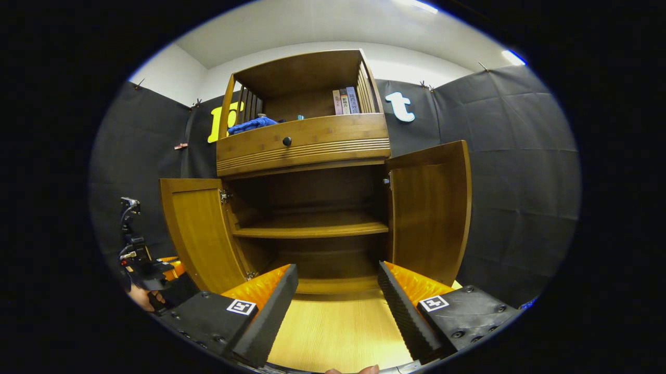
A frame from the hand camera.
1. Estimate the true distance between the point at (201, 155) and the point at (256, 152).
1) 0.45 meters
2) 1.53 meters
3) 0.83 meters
3) 0.83 meters
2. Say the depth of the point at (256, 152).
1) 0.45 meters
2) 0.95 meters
1) 0.45 meters
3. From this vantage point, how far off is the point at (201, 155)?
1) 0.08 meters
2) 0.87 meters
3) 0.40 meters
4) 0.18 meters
2) 0.87 meters
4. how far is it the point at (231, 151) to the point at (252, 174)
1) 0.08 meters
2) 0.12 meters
2) 0.12 meters
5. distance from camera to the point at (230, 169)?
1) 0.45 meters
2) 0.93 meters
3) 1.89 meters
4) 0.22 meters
1) 0.45 meters
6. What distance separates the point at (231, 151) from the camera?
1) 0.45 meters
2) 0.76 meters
1) 0.45 meters
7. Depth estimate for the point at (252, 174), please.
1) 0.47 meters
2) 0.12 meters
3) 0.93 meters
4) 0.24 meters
1) 0.47 meters
